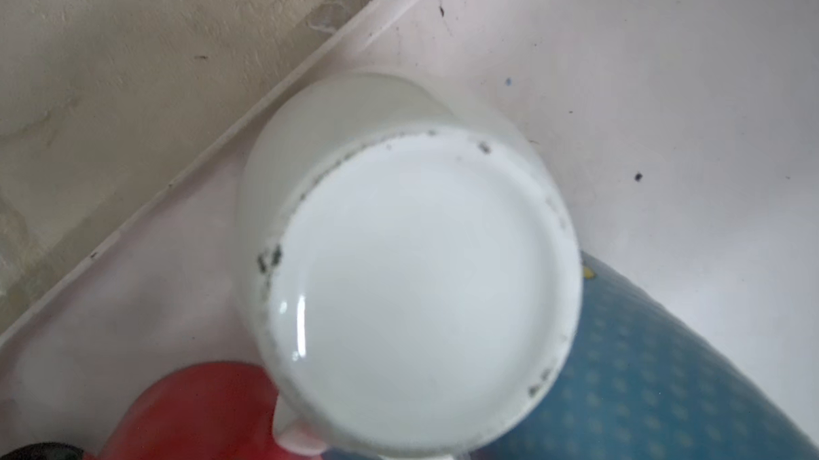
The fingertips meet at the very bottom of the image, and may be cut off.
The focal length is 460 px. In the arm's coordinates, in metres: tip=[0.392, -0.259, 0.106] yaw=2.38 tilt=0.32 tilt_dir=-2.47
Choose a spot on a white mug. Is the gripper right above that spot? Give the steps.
White mug: pixel (407, 258)
Going straight down, the gripper lands at: (347, 295)
Error right in the picture ≈ 0.007 m
Error up in the picture ≈ 0.045 m
Picture right, in the arm's axes = (cos(yaw), sin(yaw)) = (cos(2.38), sin(2.38)) = (-0.724, 0.690)
Picture up, in the arm's axes = (-sin(yaw), cos(yaw)) = (-0.690, -0.724)
Move = error right * picture right + error up * picture up = 0.007 * (-0.724, 0.690) + 0.045 * (-0.690, -0.724) = (-0.036, -0.028) m
Target = tip + move = (0.392, -0.259) + (-0.036, -0.028) = (0.356, -0.287) m
Length of the move = sqrt((-0.036)^2 + (-0.028)^2) = 0.046 m
Lined up (within 0.02 m)? 0.046 >= 0.02, so no
